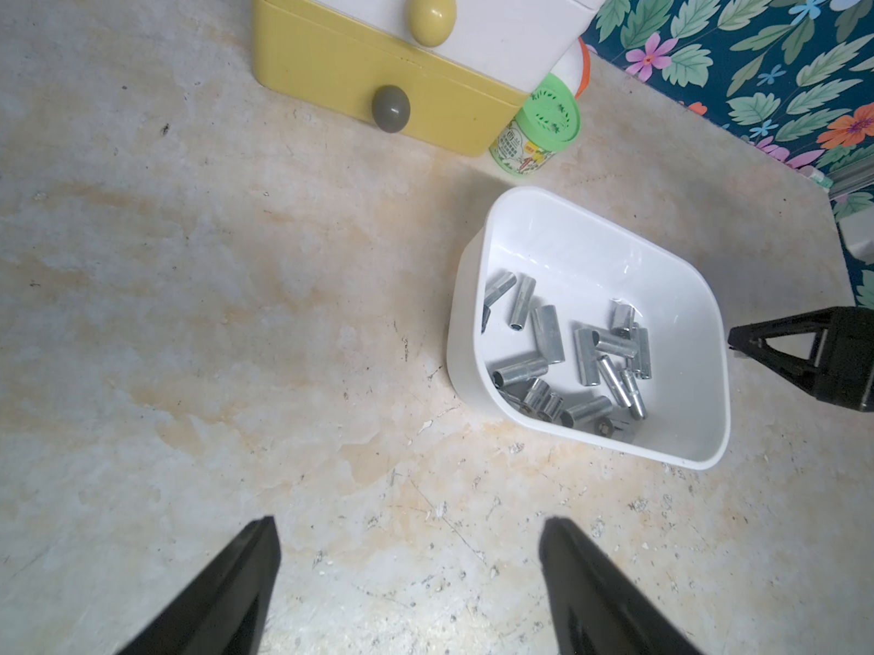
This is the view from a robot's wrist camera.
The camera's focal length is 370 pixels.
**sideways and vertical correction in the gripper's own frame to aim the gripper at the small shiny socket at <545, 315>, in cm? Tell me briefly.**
Shift 10.8cm to the right and 4.5cm down.

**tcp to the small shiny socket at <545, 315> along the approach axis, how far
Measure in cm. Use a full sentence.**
The axial distance from the jaws to the small shiny socket at <545, 315> is 22.5cm.

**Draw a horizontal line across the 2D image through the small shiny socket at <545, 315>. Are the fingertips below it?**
Yes.

